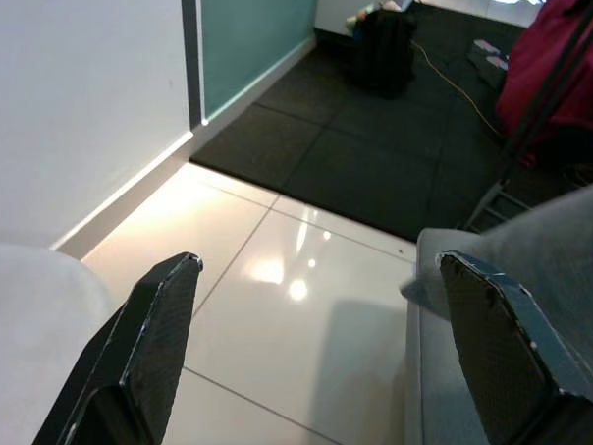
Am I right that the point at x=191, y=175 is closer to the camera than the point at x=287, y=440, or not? no
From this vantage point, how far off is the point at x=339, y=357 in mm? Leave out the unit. 986
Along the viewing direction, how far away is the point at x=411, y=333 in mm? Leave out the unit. 695
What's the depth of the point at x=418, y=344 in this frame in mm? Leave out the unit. 644
